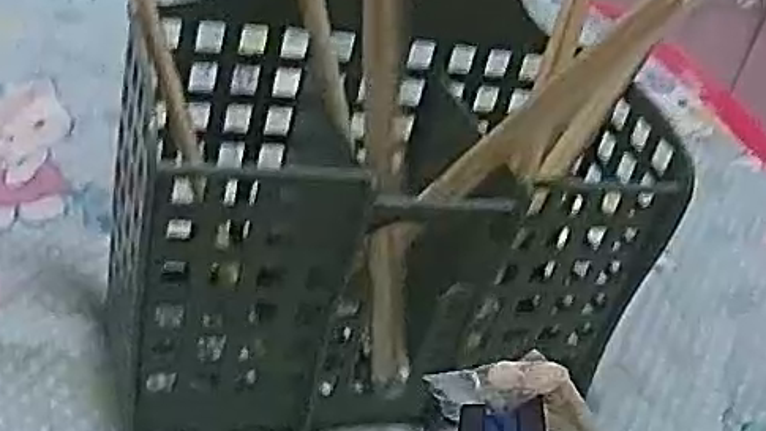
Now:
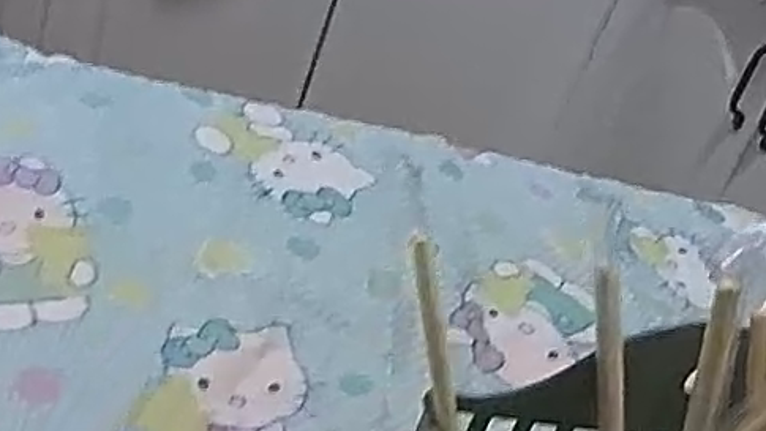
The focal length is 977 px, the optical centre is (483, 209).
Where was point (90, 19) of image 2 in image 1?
out of view
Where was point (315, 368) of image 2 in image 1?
[78, 106]
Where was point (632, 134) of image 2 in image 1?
out of view
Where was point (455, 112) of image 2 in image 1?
out of view
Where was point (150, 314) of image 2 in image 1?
out of view
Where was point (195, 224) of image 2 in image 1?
out of view
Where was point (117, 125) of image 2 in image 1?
out of view
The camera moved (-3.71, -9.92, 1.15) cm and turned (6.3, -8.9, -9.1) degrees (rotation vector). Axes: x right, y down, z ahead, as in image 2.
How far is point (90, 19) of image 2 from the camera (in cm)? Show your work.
Same point in image 1: out of view, so can't triangulate
Estimated depth ≈ 130.5 cm
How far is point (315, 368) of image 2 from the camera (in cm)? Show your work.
Same point in image 1: (78, 106)
Lens distortion: too large to triangulate
Estimated depth ≈ 45.4 cm
